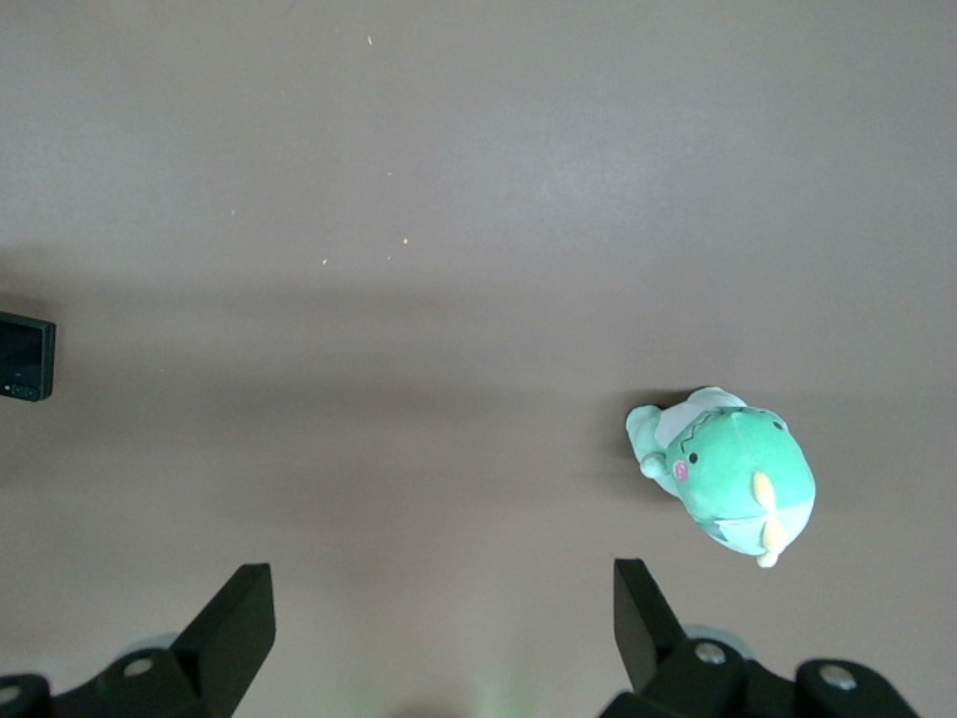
claw tip to the green plush toy distance = 12.6 inches.
